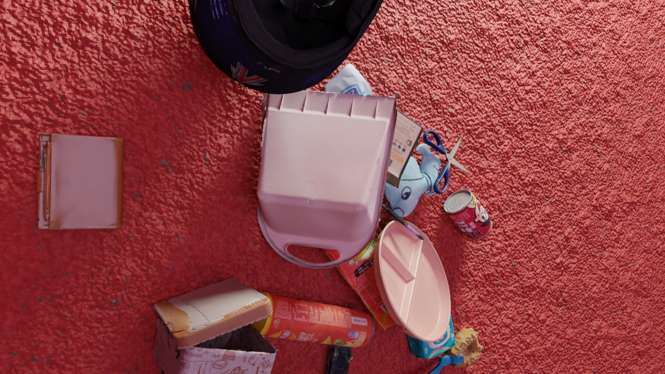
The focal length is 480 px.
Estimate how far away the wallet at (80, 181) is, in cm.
65.7
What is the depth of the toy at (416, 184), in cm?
93.4
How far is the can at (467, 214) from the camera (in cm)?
100.2
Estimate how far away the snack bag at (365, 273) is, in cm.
89.3
